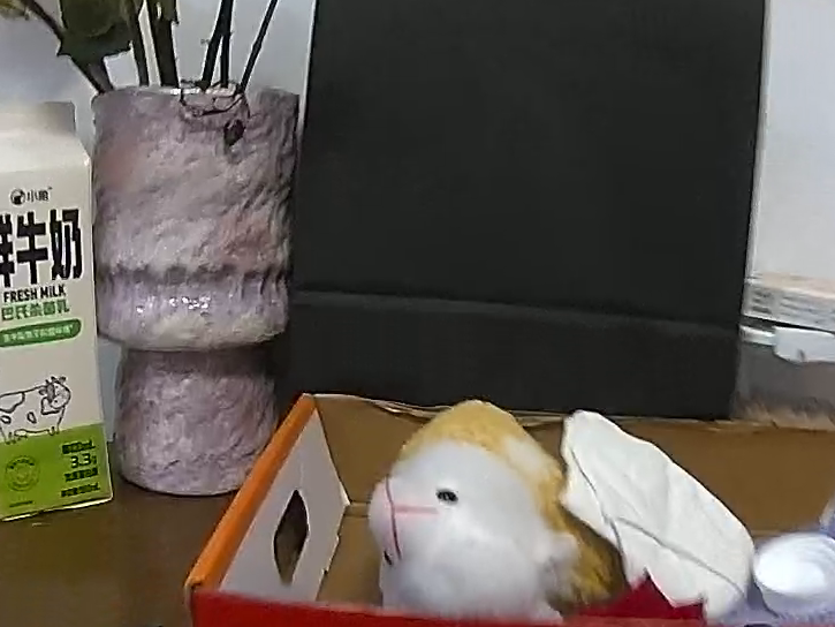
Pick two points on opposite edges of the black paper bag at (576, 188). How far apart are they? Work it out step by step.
Actual span ≈ 24.9 cm
Endpoints: (300, 165), (751, 203)
Apparent span = √((751 − 300)² + (203 − 165)²) = 453 px
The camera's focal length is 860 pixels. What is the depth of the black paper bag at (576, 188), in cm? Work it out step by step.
Depth = focal length × actual span ÷ apparent span = 860 × 24.9 ÷ 453 = 47.3 cm
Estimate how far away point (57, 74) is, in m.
0.536
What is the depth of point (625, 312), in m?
0.470
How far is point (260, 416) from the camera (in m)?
0.514
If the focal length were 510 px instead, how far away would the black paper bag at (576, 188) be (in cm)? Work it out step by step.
Depth = focal length × actual span ÷ apparent span = 510 × 24.9 ÷ 453 = 28.0 cm
